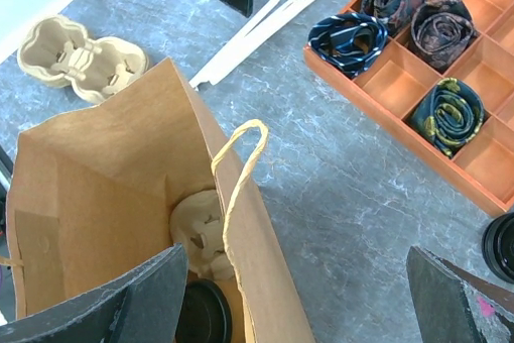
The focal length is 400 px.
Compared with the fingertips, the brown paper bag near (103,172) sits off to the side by 18.0 cm left.
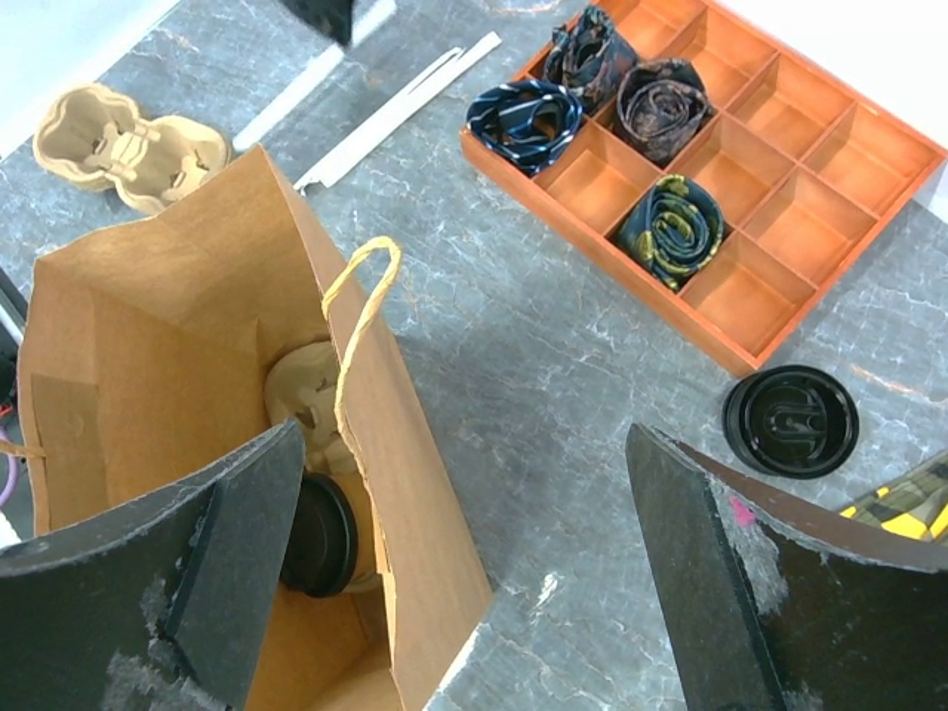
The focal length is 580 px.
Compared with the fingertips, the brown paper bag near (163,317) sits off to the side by 19.0 cm left.
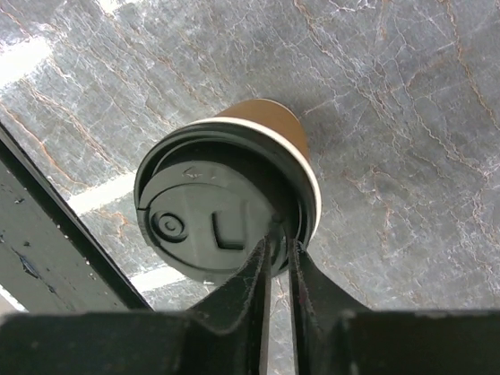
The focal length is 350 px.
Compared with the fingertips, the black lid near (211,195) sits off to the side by 2.9 cm left.
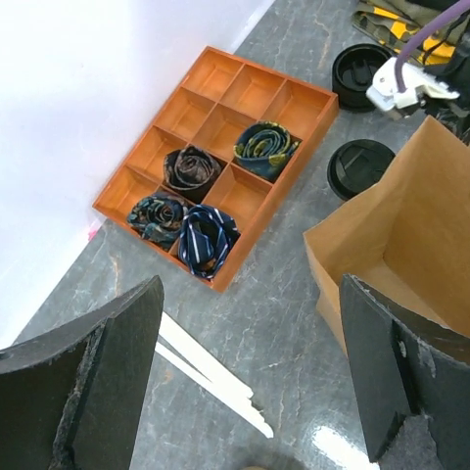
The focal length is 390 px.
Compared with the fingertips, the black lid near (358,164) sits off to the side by 13.2 cm right.
